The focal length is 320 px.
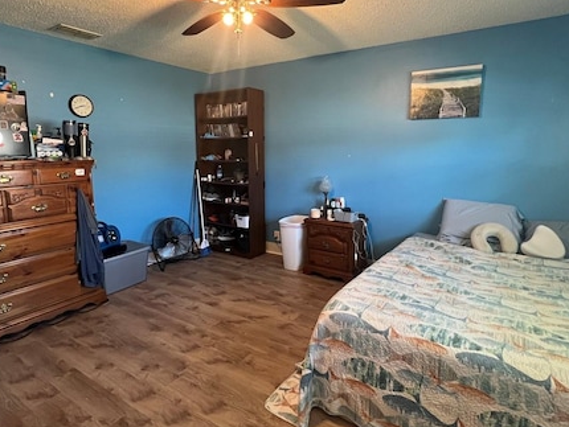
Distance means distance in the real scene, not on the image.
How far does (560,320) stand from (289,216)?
284 cm

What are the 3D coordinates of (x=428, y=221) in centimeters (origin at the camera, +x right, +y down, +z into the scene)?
(144, 6, 308)

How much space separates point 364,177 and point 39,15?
10.3 feet

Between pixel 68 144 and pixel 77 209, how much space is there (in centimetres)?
60

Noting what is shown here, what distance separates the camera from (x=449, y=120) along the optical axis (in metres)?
2.82

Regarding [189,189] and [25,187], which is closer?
[25,187]

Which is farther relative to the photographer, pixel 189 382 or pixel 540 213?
pixel 540 213

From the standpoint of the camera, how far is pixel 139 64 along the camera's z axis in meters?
3.54

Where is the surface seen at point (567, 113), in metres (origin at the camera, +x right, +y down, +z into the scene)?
(2.27, -0.81, 2.35)

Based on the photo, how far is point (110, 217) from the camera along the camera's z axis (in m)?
3.54

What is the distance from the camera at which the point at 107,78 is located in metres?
3.30

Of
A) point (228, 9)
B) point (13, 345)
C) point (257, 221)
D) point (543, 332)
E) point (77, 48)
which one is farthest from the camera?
point (257, 221)

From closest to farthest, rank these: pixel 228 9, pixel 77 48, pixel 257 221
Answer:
pixel 228 9
pixel 77 48
pixel 257 221

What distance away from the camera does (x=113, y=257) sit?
10.2ft

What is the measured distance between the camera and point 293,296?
9.89 feet

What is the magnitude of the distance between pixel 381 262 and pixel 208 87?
136 inches

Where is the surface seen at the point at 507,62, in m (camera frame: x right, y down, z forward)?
(1.91, -1.29, 2.49)

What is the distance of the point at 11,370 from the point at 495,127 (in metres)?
3.96

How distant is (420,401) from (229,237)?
10.6 feet

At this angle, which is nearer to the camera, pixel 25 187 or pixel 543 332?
pixel 543 332

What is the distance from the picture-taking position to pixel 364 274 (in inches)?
80.9

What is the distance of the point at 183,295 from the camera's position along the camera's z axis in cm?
309

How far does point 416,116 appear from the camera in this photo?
2.96 metres
